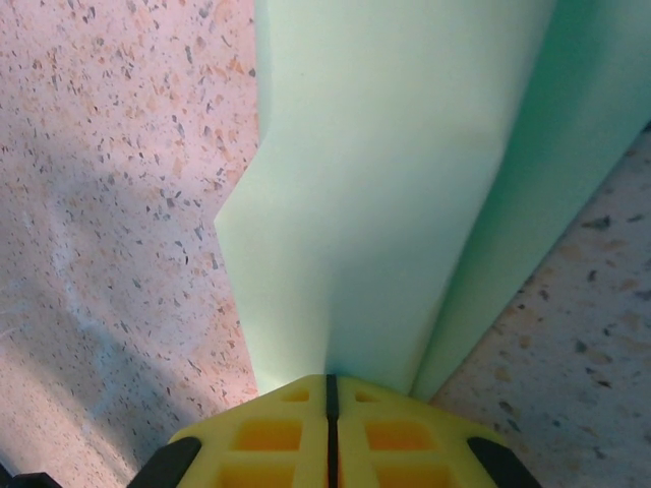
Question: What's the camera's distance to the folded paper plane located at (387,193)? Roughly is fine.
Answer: It's 7 cm away.

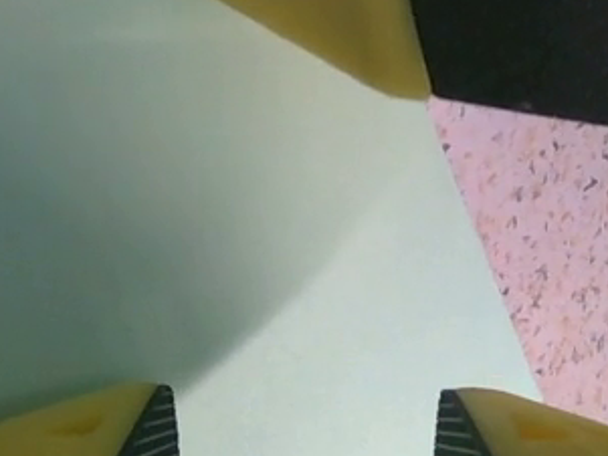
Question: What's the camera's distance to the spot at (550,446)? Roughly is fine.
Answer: It's 7 cm away.

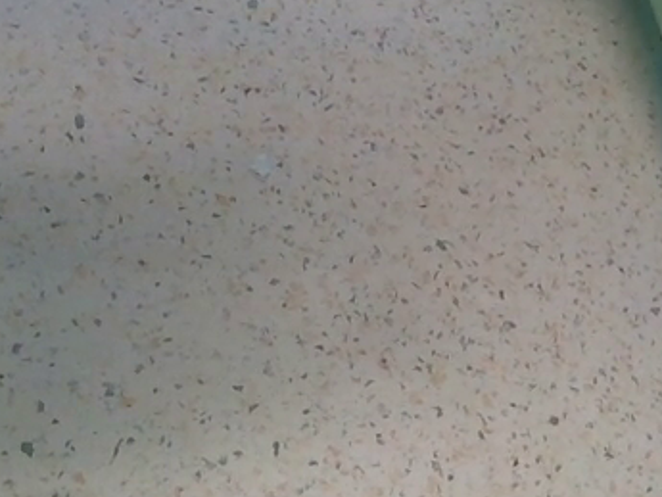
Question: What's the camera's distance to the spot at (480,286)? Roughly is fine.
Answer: It's 28 cm away.

